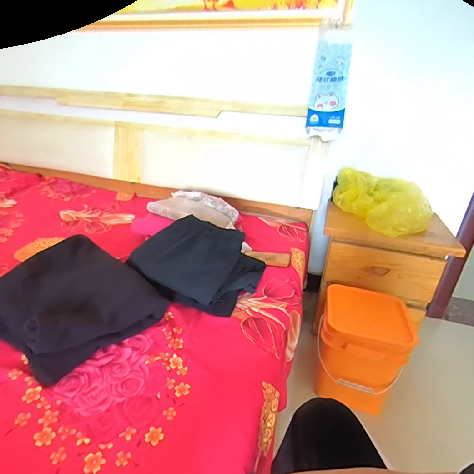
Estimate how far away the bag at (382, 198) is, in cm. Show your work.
Opposite edges: (332, 192), (431, 218)
True size ~ 37.0 cm
Size in pixels = sqrt((431 - 332)**2 + (218 - 192)**2) = 102 px
Focal length ~ 300 px
Distance = focal length * true size / size in pixels = 300 * 37.0 / 102 = 108.8 cm
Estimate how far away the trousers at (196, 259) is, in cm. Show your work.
Opposite edges: (146, 240), (230, 315)
True size ~ 32.0 cm
Size in pixels = sqrt((230 - 146)**2 + (315 - 240)**2) = 113 px
Distance = focal length * true size / size in pixels = 300 * 32.0 / 113 = 85.0 cm
